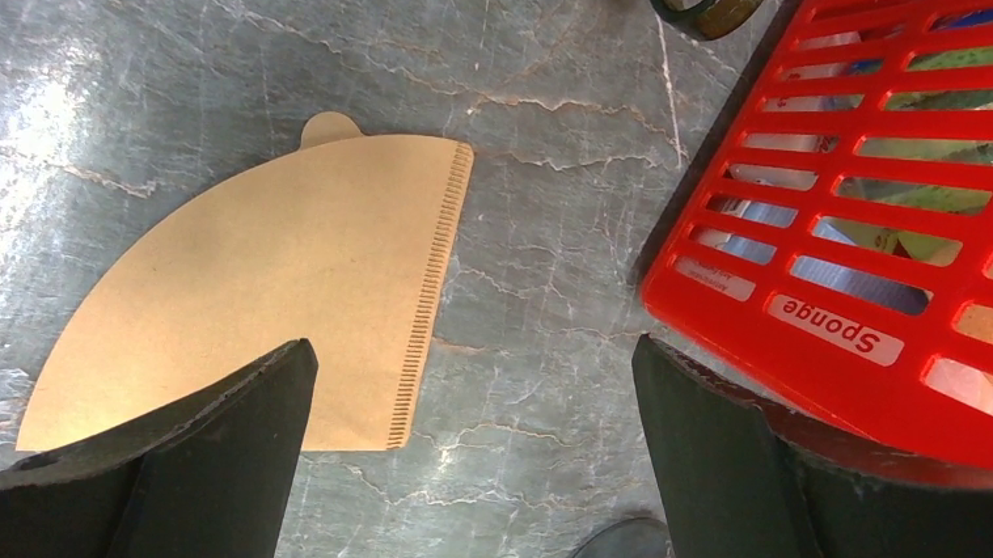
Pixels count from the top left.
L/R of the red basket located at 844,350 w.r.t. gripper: right
